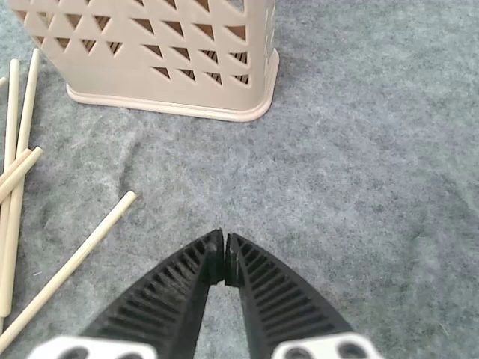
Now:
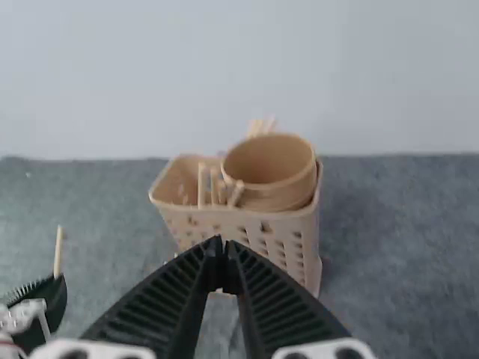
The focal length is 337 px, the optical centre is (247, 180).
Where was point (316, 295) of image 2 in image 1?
[268, 105]
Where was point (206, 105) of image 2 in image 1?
out of view
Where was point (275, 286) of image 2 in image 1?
on the gripper
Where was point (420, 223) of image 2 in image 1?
[433, 1]
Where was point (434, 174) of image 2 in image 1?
out of view
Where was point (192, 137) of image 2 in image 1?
out of view
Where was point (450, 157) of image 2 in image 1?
out of view
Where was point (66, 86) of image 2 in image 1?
out of view
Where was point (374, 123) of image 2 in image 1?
out of view
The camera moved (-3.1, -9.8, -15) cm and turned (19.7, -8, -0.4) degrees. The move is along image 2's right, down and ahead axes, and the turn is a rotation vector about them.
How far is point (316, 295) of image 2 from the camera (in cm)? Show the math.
In image 1: (268, 105)
Lens distortion: small
Without the rotation = (268, 105) rotated by (-19.7, 8, 0.4) degrees = (316, 223)
Parallax in y = 223 - 295 = -72 px
Pixels from centre = 223 - 180 = 43 px
Depth = (focal length · move down - pixels from centre · move ahead) / parallax = (337 · (-9.8) - 43 · (-15)) / (-72) = (-3302.6 - (-645)) / (-72) = -2657.6 / (-72) = 36.9 cm
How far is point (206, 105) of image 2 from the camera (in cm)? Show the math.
In image 1: out of view, so can't triangulate
Depth ≈ 53.2 cm
